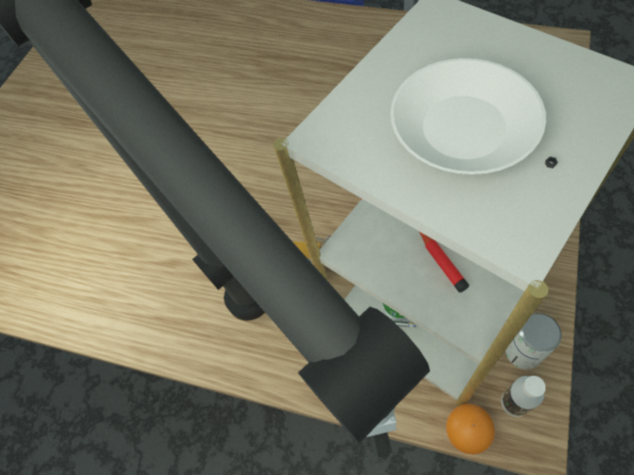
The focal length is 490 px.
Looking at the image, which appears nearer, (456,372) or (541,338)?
(541,338)

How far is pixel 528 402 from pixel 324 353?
1.725ft

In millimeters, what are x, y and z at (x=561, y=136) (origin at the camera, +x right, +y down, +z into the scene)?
(238, -99, 460)

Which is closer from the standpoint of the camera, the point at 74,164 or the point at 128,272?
the point at 128,272

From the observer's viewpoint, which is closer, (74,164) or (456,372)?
(456,372)

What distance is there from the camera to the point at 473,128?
0.473 meters

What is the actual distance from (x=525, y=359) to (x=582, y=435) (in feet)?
2.789

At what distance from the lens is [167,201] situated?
655 mm

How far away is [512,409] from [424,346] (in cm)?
18.1

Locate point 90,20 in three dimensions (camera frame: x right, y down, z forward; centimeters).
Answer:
(-18.5, -17.8, 41.7)

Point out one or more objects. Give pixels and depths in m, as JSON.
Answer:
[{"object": "bottle", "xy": [523, 396], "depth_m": 0.731}, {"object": "plate", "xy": [468, 116], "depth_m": 0.481}, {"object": "can", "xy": [534, 341], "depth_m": 0.758}, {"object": "marker", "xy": [445, 263], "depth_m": 0.666}]

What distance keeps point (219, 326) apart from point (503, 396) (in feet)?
1.780

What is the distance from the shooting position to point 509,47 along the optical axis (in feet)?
1.720

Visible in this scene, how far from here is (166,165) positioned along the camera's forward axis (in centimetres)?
38.0

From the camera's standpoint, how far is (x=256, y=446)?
5.056ft

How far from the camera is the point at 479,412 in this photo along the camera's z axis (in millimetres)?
774

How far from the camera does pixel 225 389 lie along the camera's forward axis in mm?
916

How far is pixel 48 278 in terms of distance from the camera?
1084 mm
